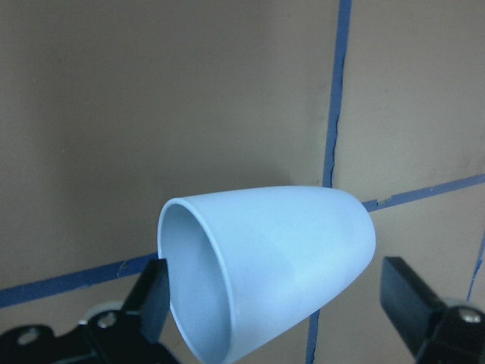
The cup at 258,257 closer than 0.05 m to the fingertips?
Yes.
